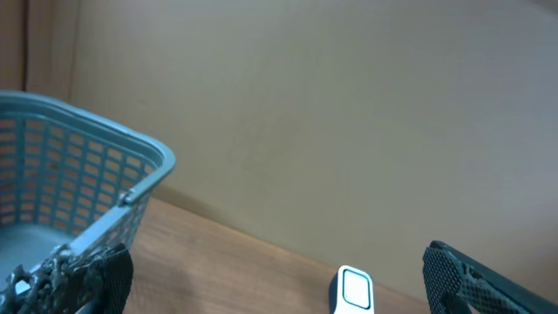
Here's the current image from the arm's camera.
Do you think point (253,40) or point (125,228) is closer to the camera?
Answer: point (125,228)
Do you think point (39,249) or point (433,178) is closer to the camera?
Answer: point (39,249)
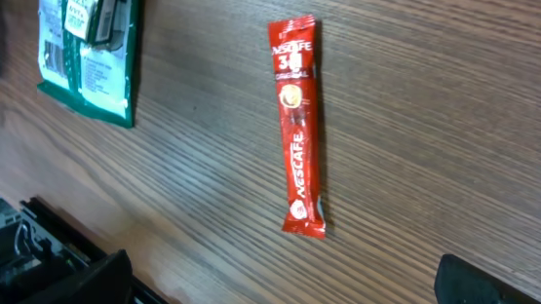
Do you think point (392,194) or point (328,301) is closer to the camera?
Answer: point (392,194)
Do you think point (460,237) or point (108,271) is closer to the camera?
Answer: point (108,271)
